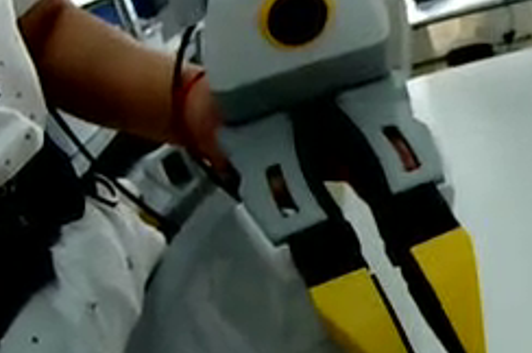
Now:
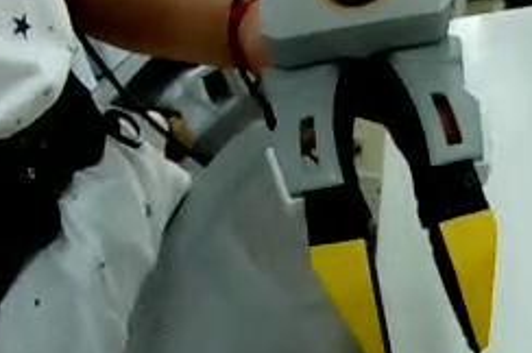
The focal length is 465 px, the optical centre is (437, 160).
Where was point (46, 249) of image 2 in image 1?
[41, 291]
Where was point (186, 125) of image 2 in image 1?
[151, 206]
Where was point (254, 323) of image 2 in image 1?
out of view
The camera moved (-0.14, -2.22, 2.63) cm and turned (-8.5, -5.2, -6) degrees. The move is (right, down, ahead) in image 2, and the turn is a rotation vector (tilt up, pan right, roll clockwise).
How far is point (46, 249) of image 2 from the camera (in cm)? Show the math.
Match in image 1: (41, 291)
Lens distortion: too large to triangulate
Depth by eye ≈ 15.4 cm
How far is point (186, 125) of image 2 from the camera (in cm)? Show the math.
Match in image 1: (151, 206)
Lens distortion: too large to triangulate
Depth by eye ≈ 167.9 cm
